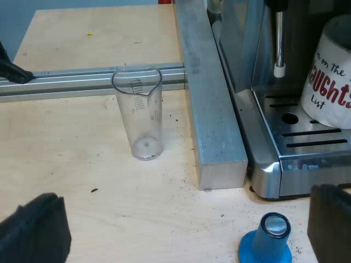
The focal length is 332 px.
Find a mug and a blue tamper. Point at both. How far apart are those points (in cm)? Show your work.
Mug: at (329, 82), depth: about 33.4 cm
Blue tamper: at (271, 241), depth: about 26.9 cm
Offset in the image plane: about 15.8 cm
Depth offset = 33.4 - 26.9 = 6.5 cm
Distance = sqrt(offset in the image plane^2 + depth offset^2) = sqrt(15.8^2 + 6.5^2) = 17.1 cm
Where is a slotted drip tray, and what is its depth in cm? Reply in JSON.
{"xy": [307, 140], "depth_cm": 35.2}
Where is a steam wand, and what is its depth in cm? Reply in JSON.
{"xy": [279, 38], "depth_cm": 35.8}
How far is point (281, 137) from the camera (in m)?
0.355
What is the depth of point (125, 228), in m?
0.346
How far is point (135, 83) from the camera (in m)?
0.369
